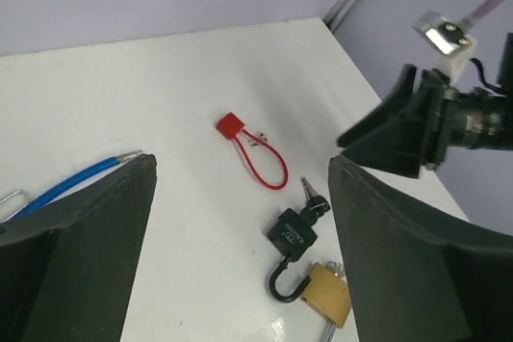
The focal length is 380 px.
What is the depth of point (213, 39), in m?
0.678
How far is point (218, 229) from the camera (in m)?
0.487
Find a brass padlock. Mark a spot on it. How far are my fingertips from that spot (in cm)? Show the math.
Where the fingertips would meet: at (240, 163), depth ≈ 14.9 cm
Brass padlock: at (327, 295), depth ≈ 47.4 cm
Forward = object depth - fingertip depth = 47.4 - 14.9 = 32.5 cm
Right of the fingertips ≈ 10.3 cm
Down from the fingertips ≈ 20.8 cm
Straight-line distance = sqrt(forward^2 + right^2 + down^2) = sqrt(32.5^2 + 10.3^2 + 20.8^2) = 39.9 cm
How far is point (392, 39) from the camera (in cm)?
78.2
